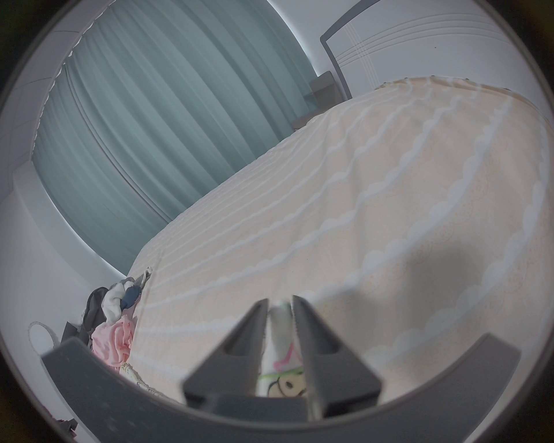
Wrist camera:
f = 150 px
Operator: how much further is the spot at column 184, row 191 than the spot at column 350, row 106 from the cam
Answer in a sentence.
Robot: In this image, the spot at column 184, row 191 is behind the spot at column 350, row 106 by roughly 87.0 centimetres.
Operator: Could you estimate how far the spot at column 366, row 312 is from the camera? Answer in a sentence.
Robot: The image puts the spot at column 366, row 312 at a depth of 10.2 centimetres.
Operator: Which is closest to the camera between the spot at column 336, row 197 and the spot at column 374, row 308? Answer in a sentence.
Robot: Between the spot at column 336, row 197 and the spot at column 374, row 308, the one more in the foreground is the spot at column 374, row 308.
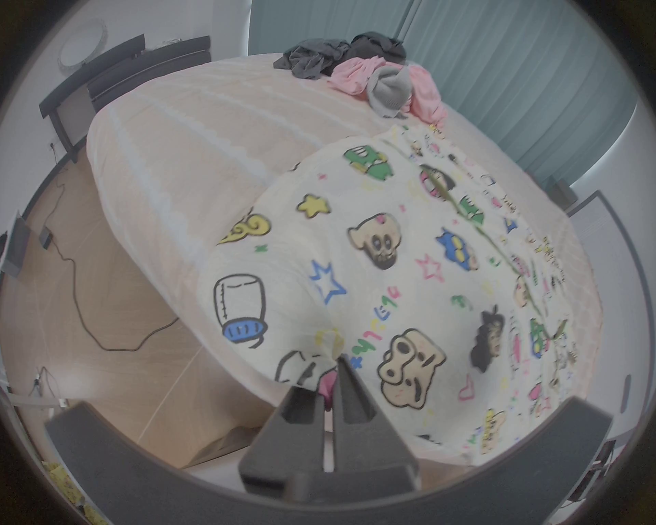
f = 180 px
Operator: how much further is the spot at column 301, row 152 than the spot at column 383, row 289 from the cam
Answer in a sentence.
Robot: In this image, the spot at column 301, row 152 is behind the spot at column 383, row 289 by roughly 2.2 centimetres.
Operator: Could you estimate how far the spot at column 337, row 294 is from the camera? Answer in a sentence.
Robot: The image puts the spot at column 337, row 294 at a depth of 11.8 centimetres.
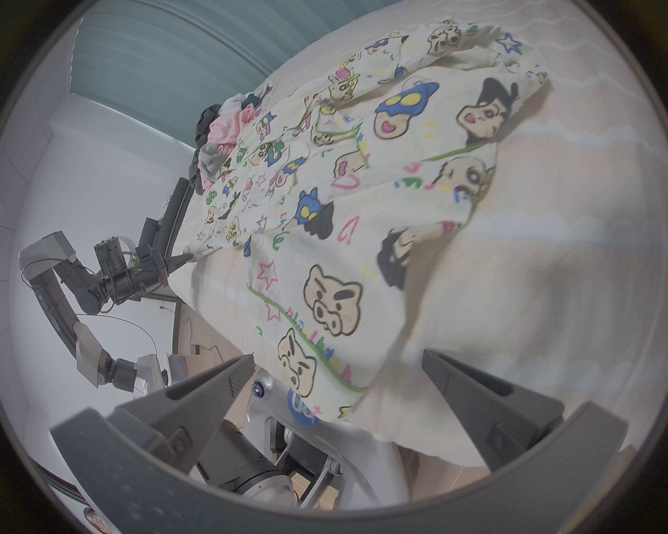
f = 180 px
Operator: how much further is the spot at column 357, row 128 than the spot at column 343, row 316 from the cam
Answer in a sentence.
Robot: In this image, the spot at column 357, row 128 is behind the spot at column 343, row 316 by roughly 2.6 centimetres.
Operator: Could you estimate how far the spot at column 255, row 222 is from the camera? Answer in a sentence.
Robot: The image puts the spot at column 255, row 222 at a depth of 21.6 centimetres.
